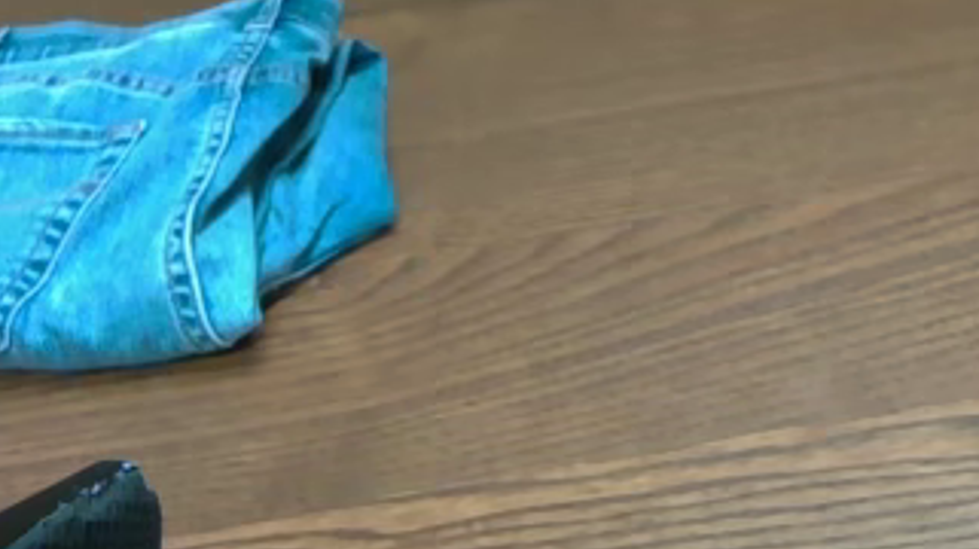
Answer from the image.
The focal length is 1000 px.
**Tool tip moves 7.8 inches along its heading. Still short of the jeans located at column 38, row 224 afterwards?
a) Yes
b) No**
a

**Must the end effector translate rightward to align with the jeans?
a) Yes
b) No**
b

